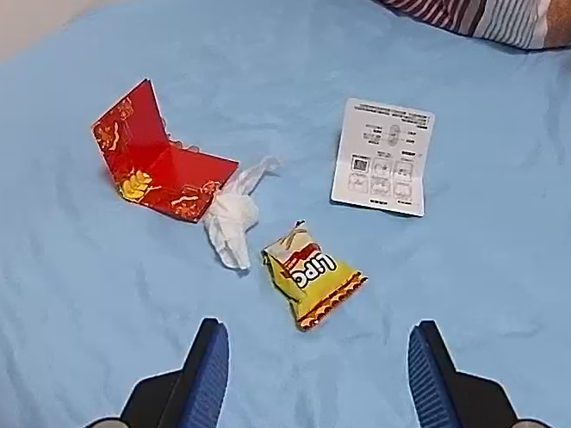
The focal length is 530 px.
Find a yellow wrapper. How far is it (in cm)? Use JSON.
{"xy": [315, 280], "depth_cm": 40.9}
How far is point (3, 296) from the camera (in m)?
0.40
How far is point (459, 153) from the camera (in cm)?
55.4
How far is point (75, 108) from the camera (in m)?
0.59
